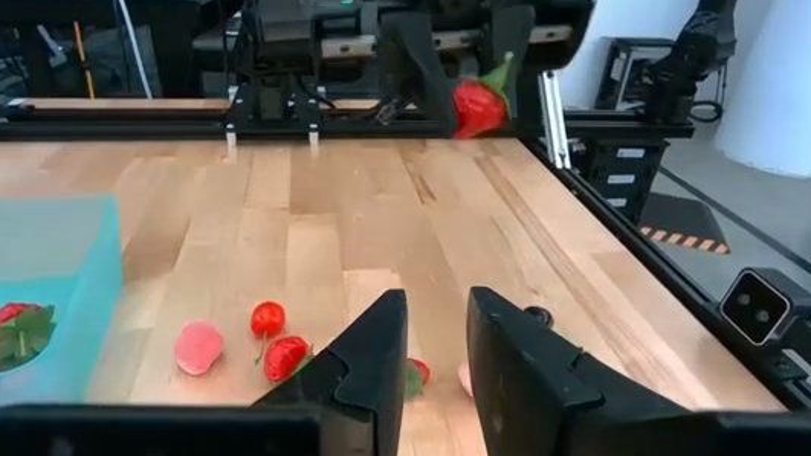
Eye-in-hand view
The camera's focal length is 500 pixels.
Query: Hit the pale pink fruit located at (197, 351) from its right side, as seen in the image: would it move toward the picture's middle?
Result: no
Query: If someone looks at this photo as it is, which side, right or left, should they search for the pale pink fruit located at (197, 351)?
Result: left
